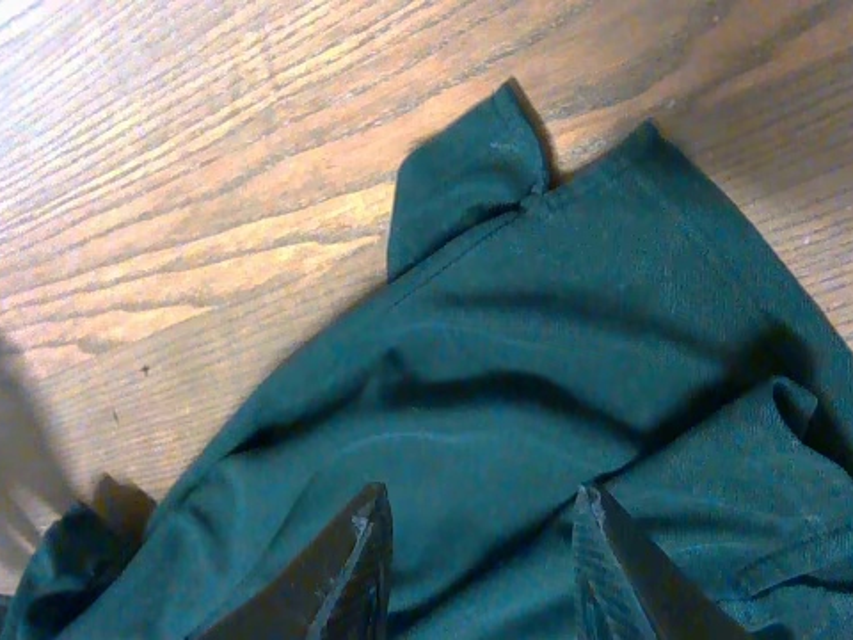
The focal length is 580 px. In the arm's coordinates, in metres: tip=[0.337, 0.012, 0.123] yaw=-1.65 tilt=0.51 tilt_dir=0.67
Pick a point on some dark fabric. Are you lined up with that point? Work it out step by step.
Dark fabric: pixel (592, 344)
Where the gripper would land: (610, 391)
Gap right in the picture ~ -0.007 m
Gap up in the picture ~ 0.017 m
Picture right, in the arm's axes = (cos(yaw), sin(yaw)) = (cos(-1.65), sin(-1.65)) = (-0.079, -0.997)
Picture up, in the arm's axes = (-sin(yaw), cos(yaw)) = (0.997, -0.079)
Move = gap right * picture right + gap up * picture up = -0.007 * (-0.079, -0.997) + 0.017 * (0.997, -0.079) = (0.018, 0.006) m
New position = tip + move = (0.337, 0.012) + (0.018, 0.006) = (0.355, 0.018) m
Distance to move = sqrt(0.018**2 + 0.006**2) = 0.019 m
Lined up (within 0.02 m)? 0.019 < 0.02, so yes
